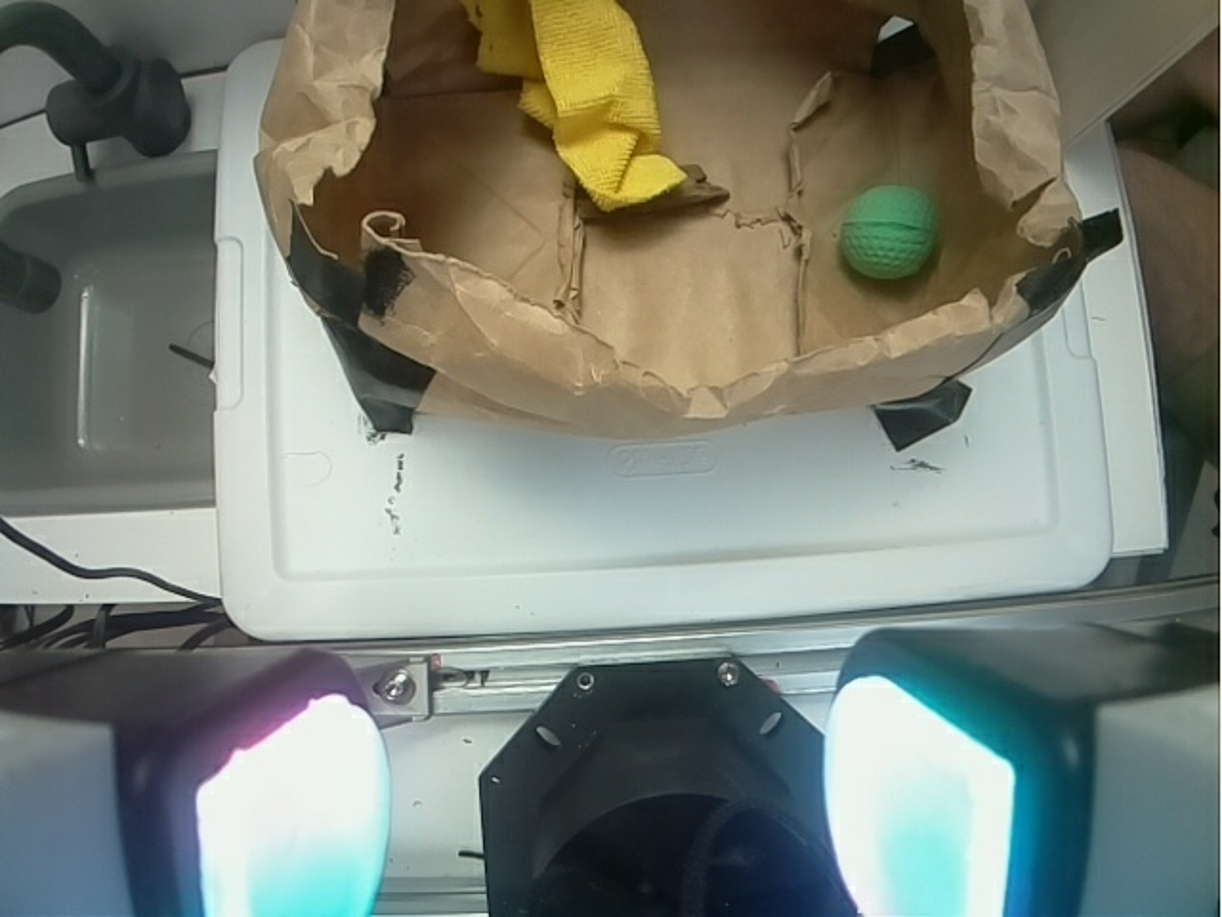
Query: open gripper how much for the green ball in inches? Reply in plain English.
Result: My estimate is 1.5 inches.
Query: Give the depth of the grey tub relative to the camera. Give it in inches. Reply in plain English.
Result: Roughly 12.3 inches from the viewpoint.
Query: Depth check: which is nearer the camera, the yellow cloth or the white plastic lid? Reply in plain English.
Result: That would be the yellow cloth.
